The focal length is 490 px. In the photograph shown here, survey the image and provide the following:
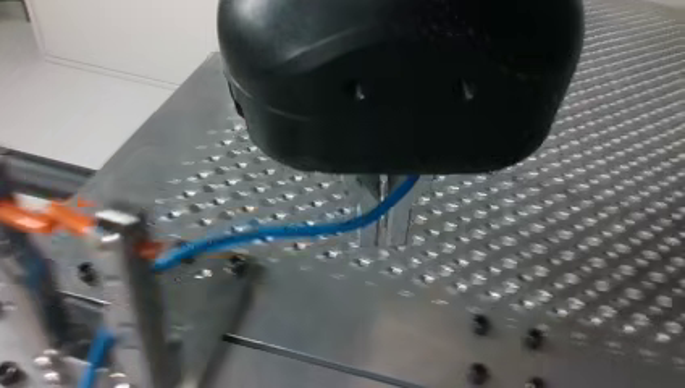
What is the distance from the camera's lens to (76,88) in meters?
1.544

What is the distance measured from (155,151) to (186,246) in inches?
3.87

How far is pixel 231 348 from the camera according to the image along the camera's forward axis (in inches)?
9.63

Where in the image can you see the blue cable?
[275,233]

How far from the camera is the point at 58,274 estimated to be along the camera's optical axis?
258 mm

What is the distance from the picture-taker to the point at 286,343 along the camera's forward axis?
25.1cm

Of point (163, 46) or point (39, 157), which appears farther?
point (163, 46)

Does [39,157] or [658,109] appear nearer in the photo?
[39,157]

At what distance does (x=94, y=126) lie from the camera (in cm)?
142.7

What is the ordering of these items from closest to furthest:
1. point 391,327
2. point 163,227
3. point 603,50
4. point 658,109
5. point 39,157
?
point 391,327 < point 163,227 < point 39,157 < point 658,109 < point 603,50

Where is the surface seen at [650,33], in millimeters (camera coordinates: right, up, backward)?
(397, 231, -645)

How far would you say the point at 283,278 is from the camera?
27.9 centimetres

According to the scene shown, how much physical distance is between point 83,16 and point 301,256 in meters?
1.575

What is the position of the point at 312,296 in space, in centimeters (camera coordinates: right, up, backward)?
(-2.0, -4.9, -27.4)

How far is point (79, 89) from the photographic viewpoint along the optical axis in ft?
5.059

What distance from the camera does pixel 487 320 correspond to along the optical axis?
279mm

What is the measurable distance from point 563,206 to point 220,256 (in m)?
0.248

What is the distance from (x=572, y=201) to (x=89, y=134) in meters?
1.382
